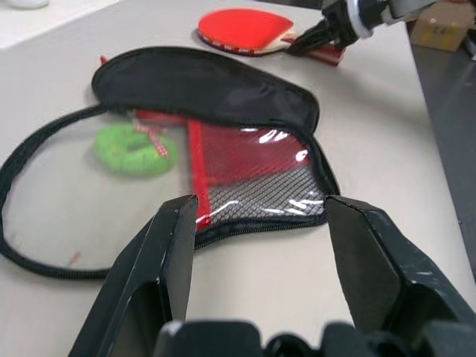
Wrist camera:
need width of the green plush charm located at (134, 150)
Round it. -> 7 cm
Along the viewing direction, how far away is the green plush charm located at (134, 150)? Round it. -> 25 cm
